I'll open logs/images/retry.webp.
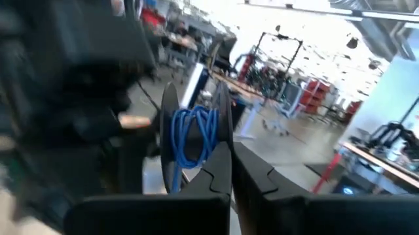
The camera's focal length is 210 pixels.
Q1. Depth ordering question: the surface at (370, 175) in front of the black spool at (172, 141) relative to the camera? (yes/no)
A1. No.

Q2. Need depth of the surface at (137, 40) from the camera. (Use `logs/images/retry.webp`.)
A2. 0.124 m.

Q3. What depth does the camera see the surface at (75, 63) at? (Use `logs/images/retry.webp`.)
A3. 0.101 m.

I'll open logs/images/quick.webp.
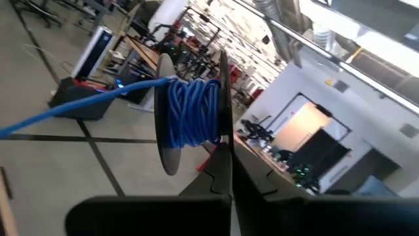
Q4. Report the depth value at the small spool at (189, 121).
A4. 0.117 m.

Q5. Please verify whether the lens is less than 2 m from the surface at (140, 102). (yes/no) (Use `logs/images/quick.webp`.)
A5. No.

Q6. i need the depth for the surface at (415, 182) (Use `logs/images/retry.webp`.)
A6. 1.869 m.

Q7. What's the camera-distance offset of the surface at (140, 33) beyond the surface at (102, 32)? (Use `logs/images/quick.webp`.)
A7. 1.561 m.

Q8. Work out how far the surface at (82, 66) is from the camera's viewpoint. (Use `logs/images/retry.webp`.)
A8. 0.104 m.

